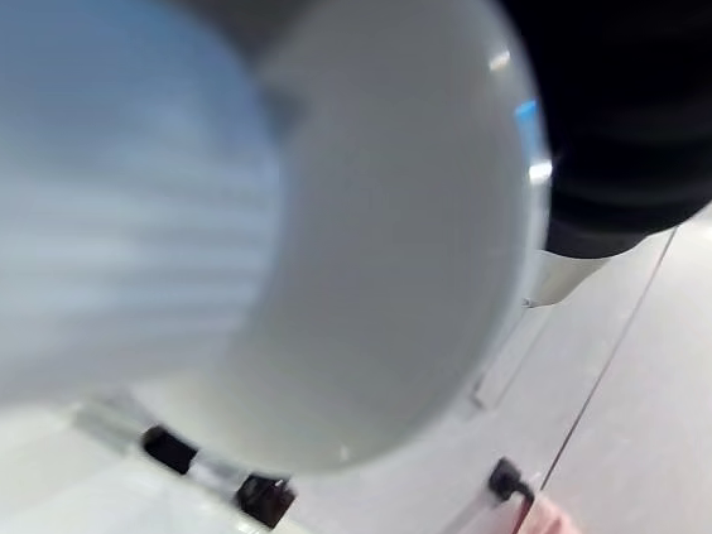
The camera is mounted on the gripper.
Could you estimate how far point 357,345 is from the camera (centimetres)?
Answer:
7.2
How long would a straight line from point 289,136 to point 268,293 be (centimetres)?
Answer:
2.9
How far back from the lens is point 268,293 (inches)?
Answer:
2.9
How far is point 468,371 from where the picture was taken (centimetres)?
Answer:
6.1
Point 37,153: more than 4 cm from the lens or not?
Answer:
yep
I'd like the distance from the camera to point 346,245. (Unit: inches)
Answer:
2.7
